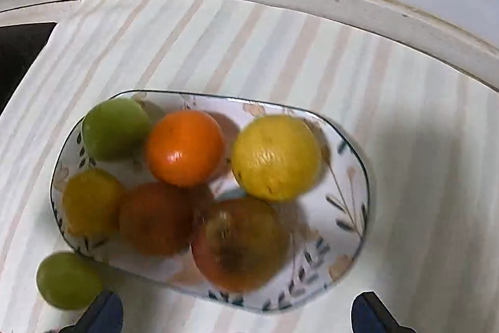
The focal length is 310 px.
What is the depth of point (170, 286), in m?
0.22
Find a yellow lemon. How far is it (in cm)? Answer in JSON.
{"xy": [276, 154], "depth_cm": 19.4}
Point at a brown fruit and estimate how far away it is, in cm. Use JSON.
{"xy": [239, 245], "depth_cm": 18.5}
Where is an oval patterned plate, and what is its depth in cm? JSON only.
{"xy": [326, 220], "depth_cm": 23.2}
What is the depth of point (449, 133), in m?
0.24
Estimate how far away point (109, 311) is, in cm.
10.0
